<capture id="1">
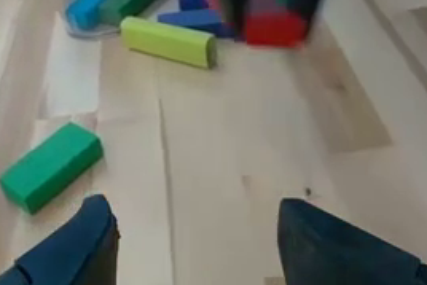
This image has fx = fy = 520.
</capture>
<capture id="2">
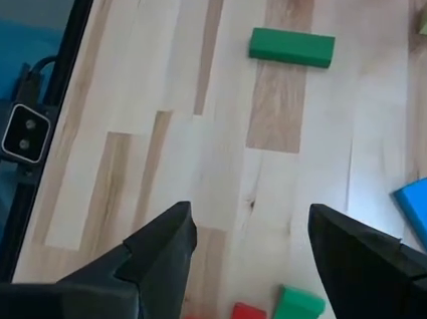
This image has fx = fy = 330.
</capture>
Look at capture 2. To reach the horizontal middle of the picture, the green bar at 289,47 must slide left.
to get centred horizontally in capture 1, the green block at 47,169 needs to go right.
